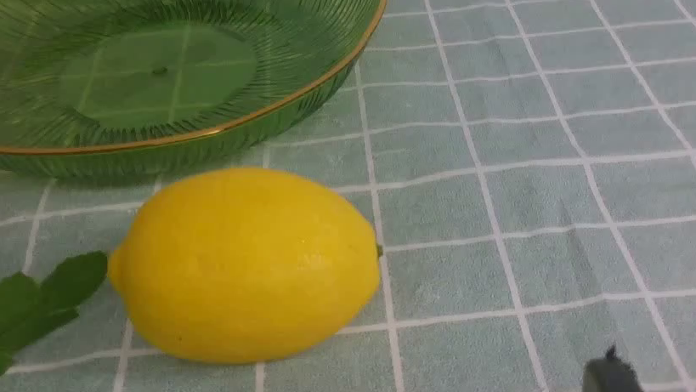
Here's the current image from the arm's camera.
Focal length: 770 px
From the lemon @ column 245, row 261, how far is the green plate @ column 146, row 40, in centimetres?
It's about 26.0 centimetres.

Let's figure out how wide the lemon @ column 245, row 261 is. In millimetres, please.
Best guess: 86 millimetres.

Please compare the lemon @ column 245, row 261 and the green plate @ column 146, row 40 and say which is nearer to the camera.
The lemon, I think.

